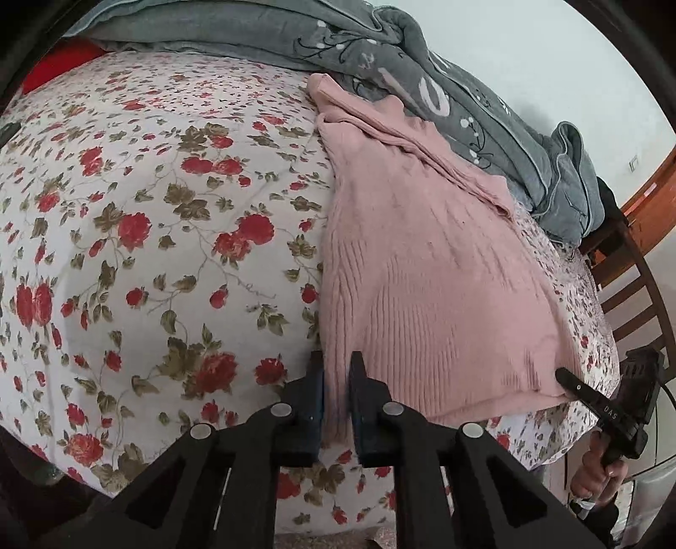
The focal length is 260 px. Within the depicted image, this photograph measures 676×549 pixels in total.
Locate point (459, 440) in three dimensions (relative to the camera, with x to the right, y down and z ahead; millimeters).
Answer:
(37, 43, 62)

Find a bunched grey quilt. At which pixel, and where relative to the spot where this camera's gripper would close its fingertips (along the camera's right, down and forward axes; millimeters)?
[422,85], offset (171, -435, 227)

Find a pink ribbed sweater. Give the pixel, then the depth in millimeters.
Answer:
[422, 275], 166 millimeters

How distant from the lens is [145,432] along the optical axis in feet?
0.271

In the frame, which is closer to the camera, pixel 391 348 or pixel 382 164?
pixel 391 348

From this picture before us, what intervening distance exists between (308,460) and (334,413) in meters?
0.045

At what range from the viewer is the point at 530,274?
0.271 meters

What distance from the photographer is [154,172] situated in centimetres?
11.8

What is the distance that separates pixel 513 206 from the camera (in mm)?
362

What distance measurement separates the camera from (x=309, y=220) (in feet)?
0.491

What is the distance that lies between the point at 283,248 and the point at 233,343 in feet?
0.181

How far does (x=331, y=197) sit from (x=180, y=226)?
4.00 inches

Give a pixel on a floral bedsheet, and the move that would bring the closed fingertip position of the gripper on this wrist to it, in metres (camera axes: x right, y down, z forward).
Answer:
(148, 232), offset (-0.093, -0.065, -0.027)

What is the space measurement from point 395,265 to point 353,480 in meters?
0.132

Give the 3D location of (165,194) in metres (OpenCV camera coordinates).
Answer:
(-0.094, -0.056, 0.116)

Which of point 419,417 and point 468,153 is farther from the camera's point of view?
point 468,153

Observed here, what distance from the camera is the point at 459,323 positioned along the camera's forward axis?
0.529 feet

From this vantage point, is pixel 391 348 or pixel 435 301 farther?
pixel 435 301

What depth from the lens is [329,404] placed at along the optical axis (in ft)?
0.357

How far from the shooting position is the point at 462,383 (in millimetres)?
145

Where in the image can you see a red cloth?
[55, 63]
